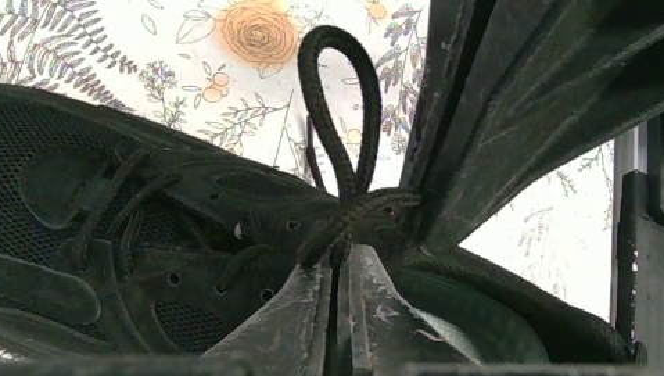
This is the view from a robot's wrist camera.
> camera to the spot at pixel column 495, row 253 distance pls
32.1 centimetres
> camera to the spot at pixel column 150, row 328 distance pls
18.6 centimetres
> camera to the spot at pixel column 612, row 310 distance pls
33.3 centimetres
> camera to the spot at pixel column 46, row 296 distance pls
19.1 centimetres
> camera to the spot at pixel column 508, row 176 distance pls
13.2 centimetres
